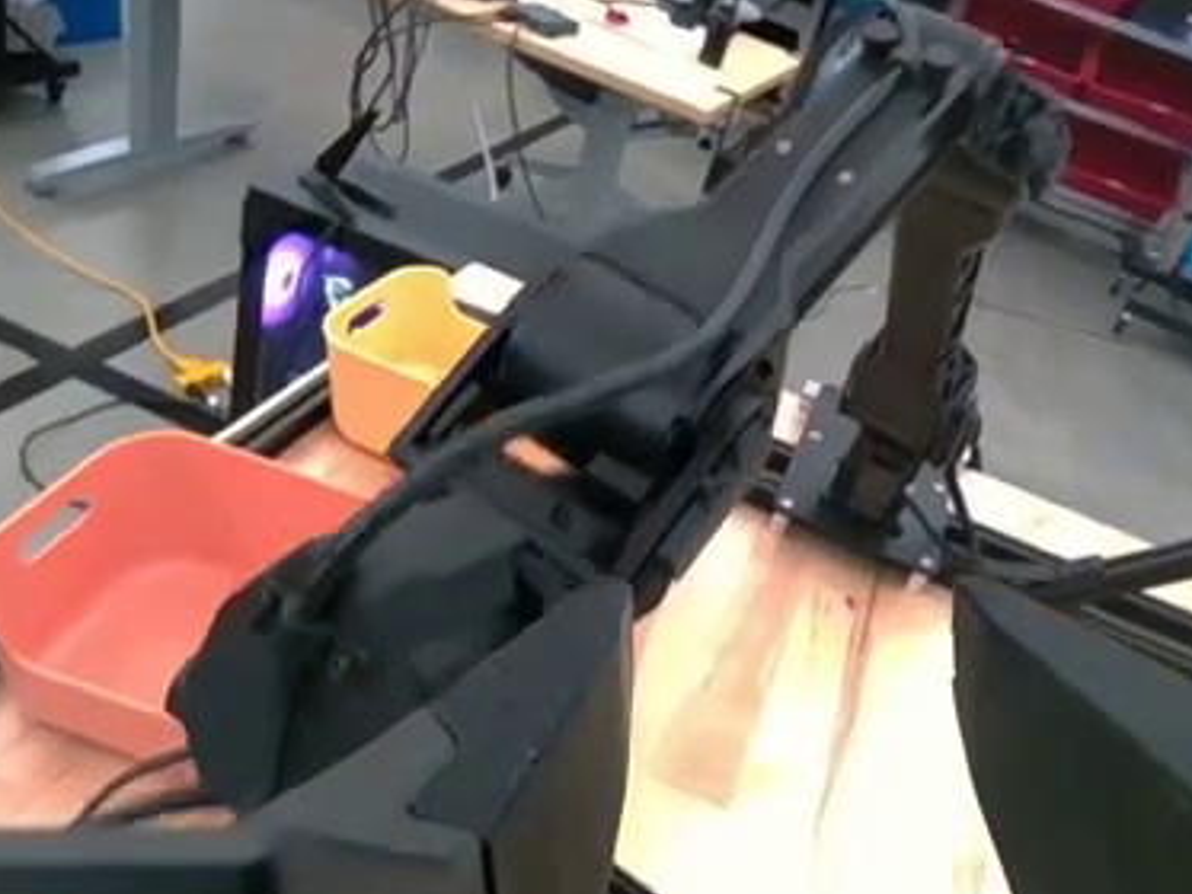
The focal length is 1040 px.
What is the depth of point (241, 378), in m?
1.449
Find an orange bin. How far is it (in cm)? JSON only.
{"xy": [110, 566], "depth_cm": 51.1}
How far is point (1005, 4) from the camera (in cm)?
391.0
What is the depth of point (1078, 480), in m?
2.774
